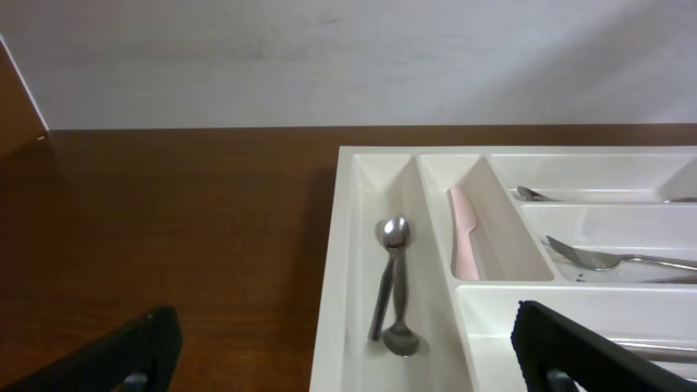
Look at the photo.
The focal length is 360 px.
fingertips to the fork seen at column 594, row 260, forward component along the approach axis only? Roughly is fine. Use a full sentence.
Along the tool axis, the fork seen at column 594, row 260 sits beyond the tool tip by 0.20 metres.
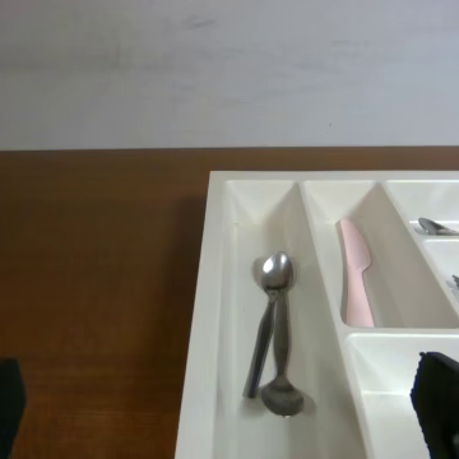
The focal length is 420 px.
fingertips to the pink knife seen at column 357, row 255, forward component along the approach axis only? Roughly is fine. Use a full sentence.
Along the tool axis, the pink knife seen at column 357, row 255 sits beyond the tool tip by 0.26 metres.
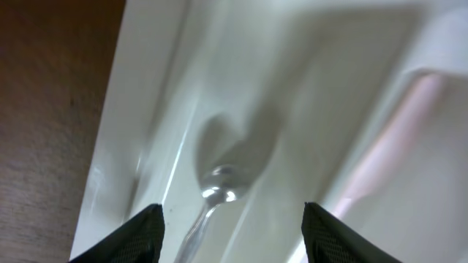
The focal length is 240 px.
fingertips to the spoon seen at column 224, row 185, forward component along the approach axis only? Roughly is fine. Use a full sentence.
Along the tool axis, the spoon seen at column 224, row 185 sits beyond the tool tip by 0.04 metres.
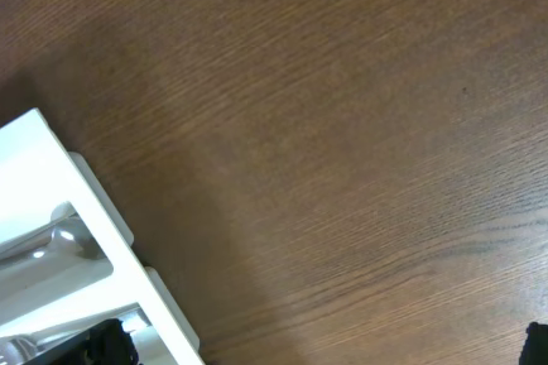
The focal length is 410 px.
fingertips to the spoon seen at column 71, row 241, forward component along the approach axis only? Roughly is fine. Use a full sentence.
Along the tool axis, the spoon seen at column 71, row 241 sits beyond the tool tip by 0.22 metres.
